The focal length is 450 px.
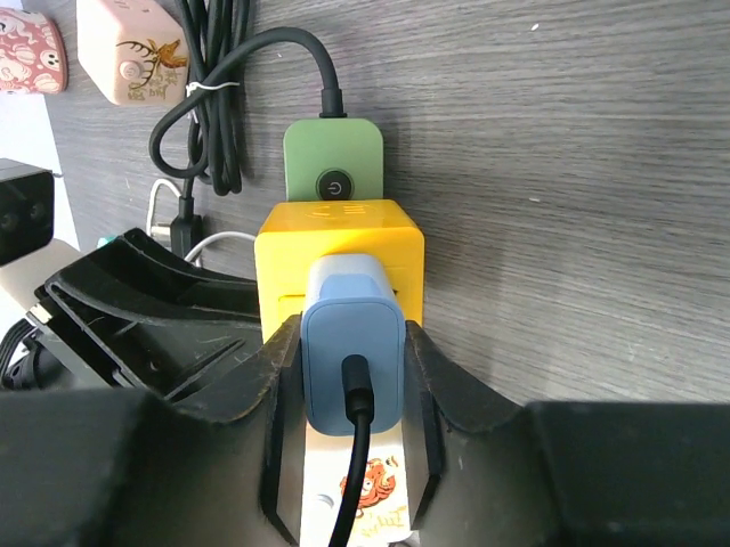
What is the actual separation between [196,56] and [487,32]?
6.74 inches

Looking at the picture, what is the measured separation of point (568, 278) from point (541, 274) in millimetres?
11

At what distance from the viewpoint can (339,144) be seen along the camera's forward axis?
197 millimetres

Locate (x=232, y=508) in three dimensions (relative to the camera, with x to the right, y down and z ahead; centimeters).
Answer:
(-1.1, 1.9, 3.5)

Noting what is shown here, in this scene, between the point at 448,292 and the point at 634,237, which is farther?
the point at 448,292

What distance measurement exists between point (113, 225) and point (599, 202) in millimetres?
540

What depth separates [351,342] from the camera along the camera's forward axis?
0.119 m

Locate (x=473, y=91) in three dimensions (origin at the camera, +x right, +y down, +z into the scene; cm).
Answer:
(4.5, -7.7, 18.8)

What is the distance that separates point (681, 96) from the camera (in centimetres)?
14.1

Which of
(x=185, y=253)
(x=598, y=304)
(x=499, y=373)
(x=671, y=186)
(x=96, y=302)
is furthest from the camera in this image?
(x=185, y=253)

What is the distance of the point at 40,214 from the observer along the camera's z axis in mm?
222

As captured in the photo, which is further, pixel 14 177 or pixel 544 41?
pixel 14 177

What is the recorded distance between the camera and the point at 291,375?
3.60 inches

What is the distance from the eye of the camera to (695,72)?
137mm

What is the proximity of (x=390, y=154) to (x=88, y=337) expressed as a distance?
174mm

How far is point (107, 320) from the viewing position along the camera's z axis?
20.7 centimetres

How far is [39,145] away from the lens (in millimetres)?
654

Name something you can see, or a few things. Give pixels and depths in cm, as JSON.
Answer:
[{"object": "yellow socket", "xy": [339, 245], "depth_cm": 15.3}]
